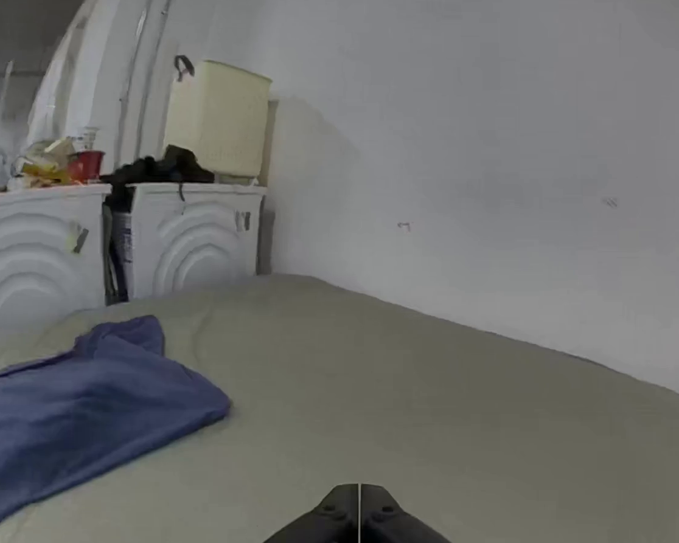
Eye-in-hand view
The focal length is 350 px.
Query: how far is it the point at (238, 250) to the shirt at (77, 418)
1: 299.3 cm
2: 176.6 cm
3: 104.2 cm
Result: 3: 104.2 cm
Query: Assess if the point at (367, 145) is at a larger distance from the camera than the point at (611, 468).
1: No
2: Yes
Result: 2: Yes
Query: Distance of the shirt at (77, 418) from the lens?
1: 17.6 cm
2: 34.3 cm
Result: 2: 34.3 cm
Query: how far past the point at (517, 74) is the point at (331, 266), depth-wise
1: 74.1 cm
2: 47.6 cm
Result: 2: 47.6 cm
Query: Which has the larger depth value, the point at (238, 250) or the point at (111, 178)?
1: the point at (238, 250)
2: the point at (111, 178)
Result: 1: the point at (238, 250)
Query: How far away from the viewer does the point at (626, 148) sit?
1: 157.2 cm
2: 73.2 cm
Result: 2: 73.2 cm
Query: Please give distance of the point at (626, 148) from the point at (517, 74).
1: 19.8 cm
2: 39.9 cm
Result: 2: 39.9 cm
